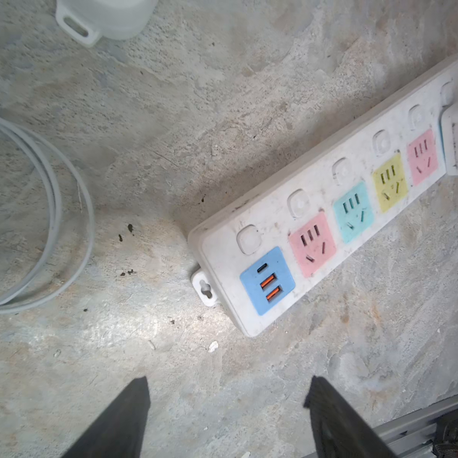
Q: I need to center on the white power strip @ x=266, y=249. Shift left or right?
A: Right.
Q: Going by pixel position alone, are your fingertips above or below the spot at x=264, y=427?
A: Above.
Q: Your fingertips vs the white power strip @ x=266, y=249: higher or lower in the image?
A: Lower.
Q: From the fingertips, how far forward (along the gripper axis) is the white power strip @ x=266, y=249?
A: 8.0 centimetres.
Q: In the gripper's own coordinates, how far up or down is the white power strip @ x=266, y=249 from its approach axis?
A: Up 1.0 centimetres.
